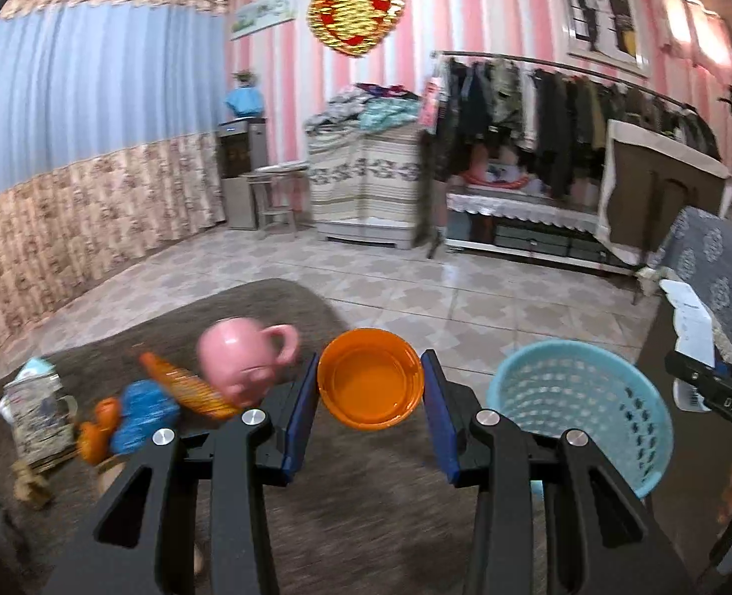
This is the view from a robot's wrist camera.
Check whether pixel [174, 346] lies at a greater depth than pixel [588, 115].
No.
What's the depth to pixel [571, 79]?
Approximately 117 cm.
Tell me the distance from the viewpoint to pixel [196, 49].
Approximately 179 cm.
